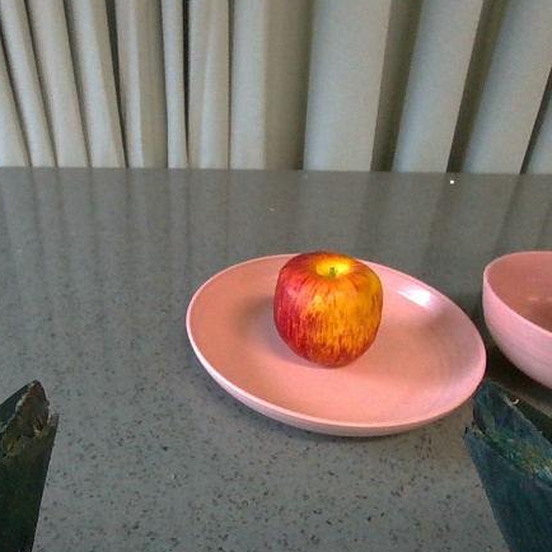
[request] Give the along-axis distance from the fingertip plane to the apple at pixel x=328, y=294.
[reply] about 183 mm
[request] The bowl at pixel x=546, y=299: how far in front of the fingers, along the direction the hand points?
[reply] about 243 mm
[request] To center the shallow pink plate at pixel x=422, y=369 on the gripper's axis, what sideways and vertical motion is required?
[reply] right 135 mm, then down 147 mm
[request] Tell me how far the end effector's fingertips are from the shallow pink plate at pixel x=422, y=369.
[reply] about 270 mm
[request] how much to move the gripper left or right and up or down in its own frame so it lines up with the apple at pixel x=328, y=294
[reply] right 65 mm, then down 90 mm
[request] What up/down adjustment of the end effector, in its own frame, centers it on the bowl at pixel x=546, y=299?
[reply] down 131 mm
